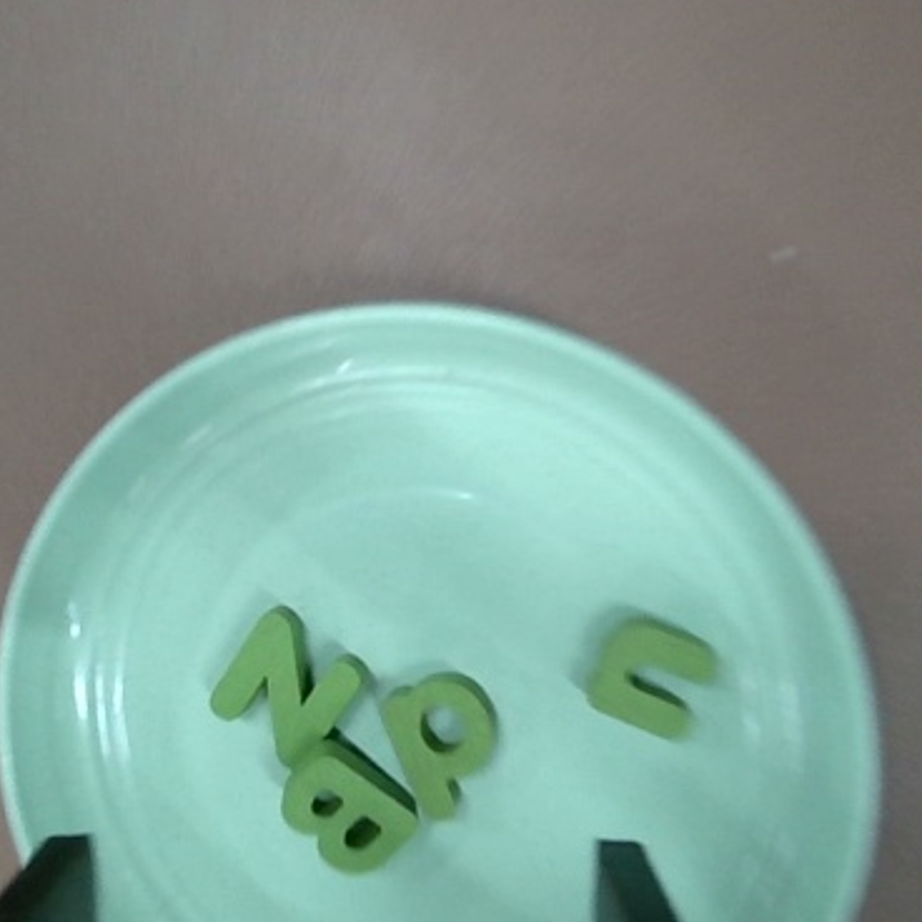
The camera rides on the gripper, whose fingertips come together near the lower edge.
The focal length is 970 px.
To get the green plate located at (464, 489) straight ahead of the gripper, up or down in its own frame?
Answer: Up.
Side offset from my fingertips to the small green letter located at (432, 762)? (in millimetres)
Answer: Right 17 mm.
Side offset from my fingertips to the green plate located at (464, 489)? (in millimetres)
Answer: Right 24 mm.
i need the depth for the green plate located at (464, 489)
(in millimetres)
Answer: 227 mm.
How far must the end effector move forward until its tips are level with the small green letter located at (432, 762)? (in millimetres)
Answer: 70 mm.
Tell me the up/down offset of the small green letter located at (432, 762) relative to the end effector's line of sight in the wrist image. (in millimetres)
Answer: Up 2 mm.
